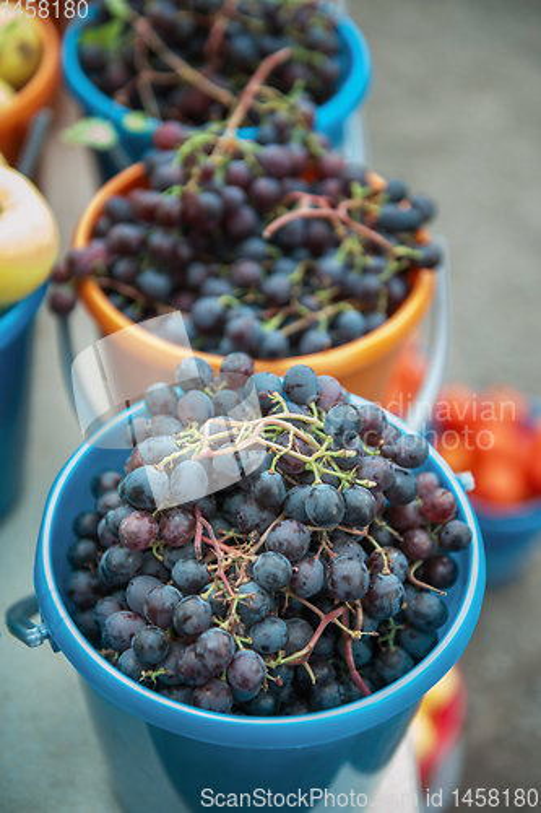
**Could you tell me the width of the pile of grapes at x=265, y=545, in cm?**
around 19.6 centimeters

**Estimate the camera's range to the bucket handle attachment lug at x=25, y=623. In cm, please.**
around 55.0 centimeters

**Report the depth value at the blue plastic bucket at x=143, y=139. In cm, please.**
around 91.2 centimeters

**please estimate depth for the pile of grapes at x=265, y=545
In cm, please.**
around 54.0 centimeters

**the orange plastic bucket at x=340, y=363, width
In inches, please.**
around 9.0 inches

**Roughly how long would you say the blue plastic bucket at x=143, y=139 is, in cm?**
around 25.8 centimeters

